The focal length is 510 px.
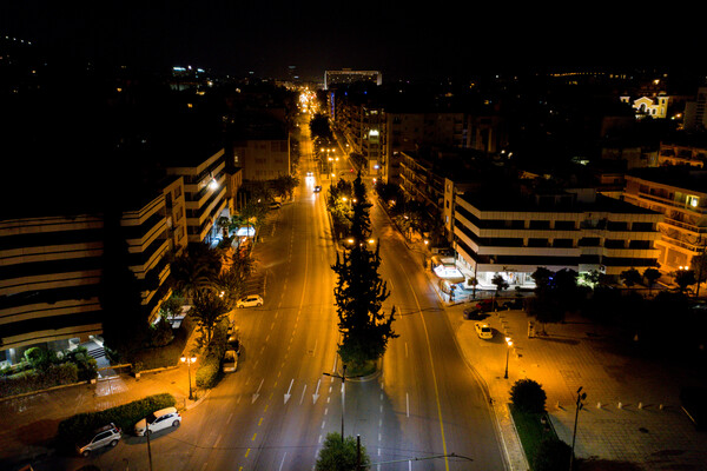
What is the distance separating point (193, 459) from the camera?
2814cm

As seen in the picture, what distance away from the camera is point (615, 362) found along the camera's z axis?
39.4m

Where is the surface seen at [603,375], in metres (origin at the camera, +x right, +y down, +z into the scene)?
(18.29, 10.20, 37.44)

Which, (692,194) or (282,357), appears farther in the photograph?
(692,194)

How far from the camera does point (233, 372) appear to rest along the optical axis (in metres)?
37.4

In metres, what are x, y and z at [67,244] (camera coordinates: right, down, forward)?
(-20.61, 0.64, 36.97)

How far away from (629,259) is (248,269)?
40.4 metres

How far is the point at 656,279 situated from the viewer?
5456cm

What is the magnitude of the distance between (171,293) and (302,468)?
25.3 m

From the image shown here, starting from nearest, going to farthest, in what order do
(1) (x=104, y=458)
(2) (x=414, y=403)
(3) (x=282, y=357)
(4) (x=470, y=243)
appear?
(1) (x=104, y=458)
(2) (x=414, y=403)
(3) (x=282, y=357)
(4) (x=470, y=243)

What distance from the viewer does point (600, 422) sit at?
31.9 metres

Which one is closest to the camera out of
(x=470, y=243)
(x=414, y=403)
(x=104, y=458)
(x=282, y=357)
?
(x=104, y=458)

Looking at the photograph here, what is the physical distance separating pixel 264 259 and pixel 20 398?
106 feet

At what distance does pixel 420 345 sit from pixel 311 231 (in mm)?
38573

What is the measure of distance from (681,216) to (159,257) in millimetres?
56422

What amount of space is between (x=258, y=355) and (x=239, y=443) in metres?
11.0

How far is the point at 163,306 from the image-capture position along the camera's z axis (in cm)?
4431

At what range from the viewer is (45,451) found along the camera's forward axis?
1143 inches

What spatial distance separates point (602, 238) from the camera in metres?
54.4

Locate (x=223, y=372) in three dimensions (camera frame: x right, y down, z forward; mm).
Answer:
(-9471, 9985, 37281)

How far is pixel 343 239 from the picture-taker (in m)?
70.8

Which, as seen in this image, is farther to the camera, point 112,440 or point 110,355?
point 110,355

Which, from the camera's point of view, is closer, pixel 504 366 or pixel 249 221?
pixel 504 366
